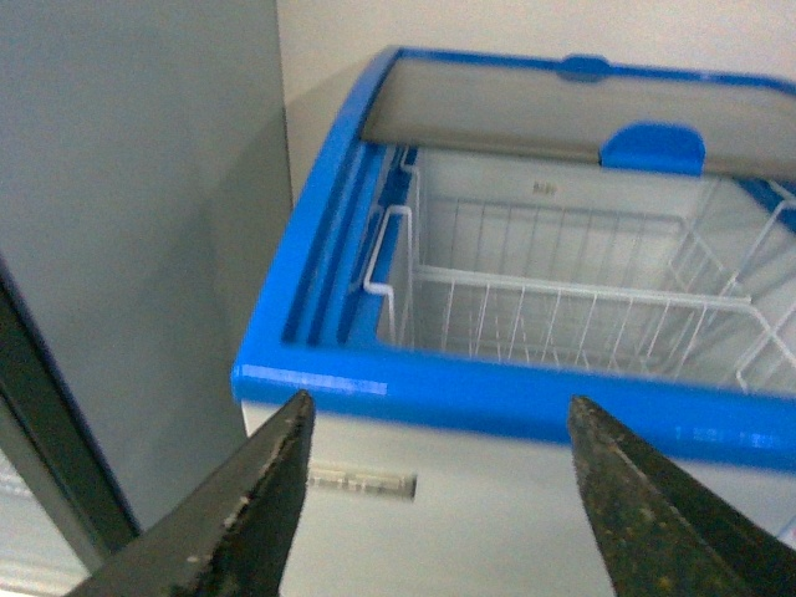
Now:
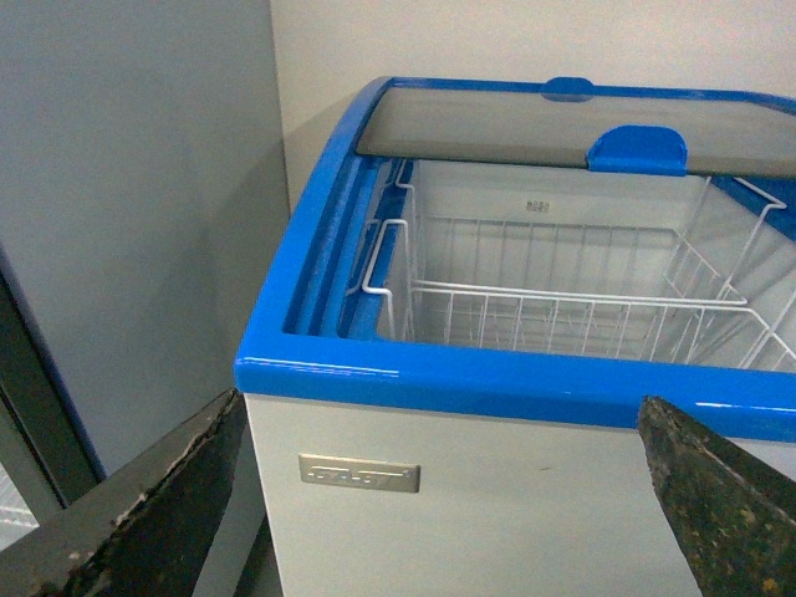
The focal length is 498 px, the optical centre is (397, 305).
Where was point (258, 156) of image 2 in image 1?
[258, 126]
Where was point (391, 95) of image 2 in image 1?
[398, 69]
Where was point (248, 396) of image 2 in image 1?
[246, 404]
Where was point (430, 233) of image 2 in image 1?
[434, 211]
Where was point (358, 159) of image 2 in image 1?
[363, 146]
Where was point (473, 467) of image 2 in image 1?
[469, 479]
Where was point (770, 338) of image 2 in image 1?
[770, 340]
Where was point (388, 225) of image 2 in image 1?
[391, 215]
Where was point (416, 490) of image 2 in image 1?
[411, 496]
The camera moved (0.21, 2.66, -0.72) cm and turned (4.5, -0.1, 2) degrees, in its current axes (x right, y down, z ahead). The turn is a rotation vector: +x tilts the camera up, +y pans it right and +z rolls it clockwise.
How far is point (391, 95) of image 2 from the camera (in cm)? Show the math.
In image 1: (398, 69)
Lens distortion: small
Without the rotation = (398, 69) rotated by (-4.5, 0.1, -2) degrees = (392, 115)
Disparity in y = 115 - 95 = 20 px
Pixels from centre = 115 - 305 = -190 px
Depth = (focal length * move down - pixels from centre * move ahead) / disparity = (498 * 2.66 - (-190) * (-0.72)) / 20 = (1324.68 - 136.8) / 20 = 1187.88 / 20 = 59.4 cm
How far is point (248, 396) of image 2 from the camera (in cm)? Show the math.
In image 1: (246, 404)
Lens distortion: small
Without the rotation = (246, 404) rotated by (-4.5, 0.1, -2) degrees = (248, 451)
Disparity in y = 451 - 396 = 55 px
Pixels from centre = 451 - 305 = 146 px
Depth = (focal length * move down - pixels from centre * move ahead) / disparity = (498 * 2.66 - 146 * (-0.72)) / 55 = (1324.68 - (-105.12)) / 55 = 1429.8 / 55 = 26.0 cm
